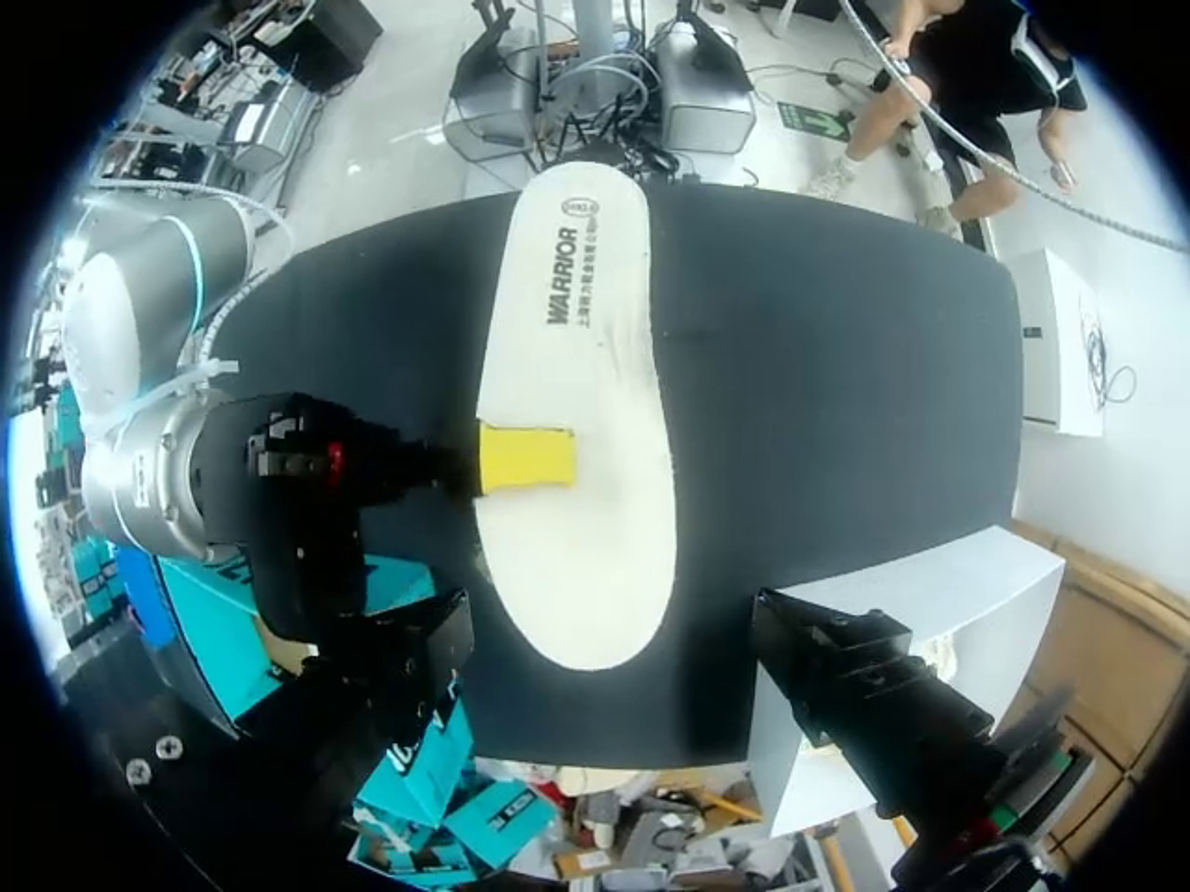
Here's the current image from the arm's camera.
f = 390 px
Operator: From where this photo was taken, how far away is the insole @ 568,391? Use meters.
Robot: It's 0.158 m away.
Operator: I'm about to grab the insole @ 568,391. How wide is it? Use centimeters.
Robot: Close to 7.8 cm.
